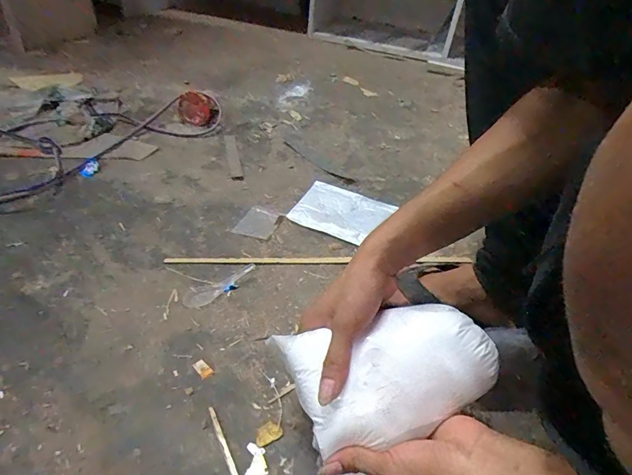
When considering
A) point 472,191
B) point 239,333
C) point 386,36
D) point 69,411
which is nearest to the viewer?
point 472,191

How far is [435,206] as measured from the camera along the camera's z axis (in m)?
0.350

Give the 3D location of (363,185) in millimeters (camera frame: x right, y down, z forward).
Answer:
(91, -98, 779)

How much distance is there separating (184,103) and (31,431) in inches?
27.69

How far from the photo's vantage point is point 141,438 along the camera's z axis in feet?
1.285

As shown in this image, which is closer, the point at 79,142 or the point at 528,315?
the point at 528,315

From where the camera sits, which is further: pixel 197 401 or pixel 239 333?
pixel 239 333

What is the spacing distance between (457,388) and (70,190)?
0.681 m

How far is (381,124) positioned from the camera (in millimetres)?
1031

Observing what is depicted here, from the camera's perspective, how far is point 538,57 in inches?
12.11

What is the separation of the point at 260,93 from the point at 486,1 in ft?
2.533

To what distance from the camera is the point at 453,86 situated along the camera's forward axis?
4.027 feet

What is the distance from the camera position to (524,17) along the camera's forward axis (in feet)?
0.982

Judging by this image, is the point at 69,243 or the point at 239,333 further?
the point at 69,243

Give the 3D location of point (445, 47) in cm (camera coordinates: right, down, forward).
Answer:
(45.4, -66.3, 142.6)

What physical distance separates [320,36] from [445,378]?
148.5cm

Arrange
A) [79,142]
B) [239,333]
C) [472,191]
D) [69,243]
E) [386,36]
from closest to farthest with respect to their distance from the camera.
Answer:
1. [472,191]
2. [239,333]
3. [69,243]
4. [79,142]
5. [386,36]

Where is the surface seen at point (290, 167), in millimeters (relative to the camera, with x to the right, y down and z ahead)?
(-51, -139, 809)

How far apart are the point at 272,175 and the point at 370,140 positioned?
11.12 inches

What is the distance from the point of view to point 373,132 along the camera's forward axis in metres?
0.980

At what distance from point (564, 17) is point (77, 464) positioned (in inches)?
21.23

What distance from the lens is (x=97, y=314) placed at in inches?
19.54

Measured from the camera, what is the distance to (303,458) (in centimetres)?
38.7
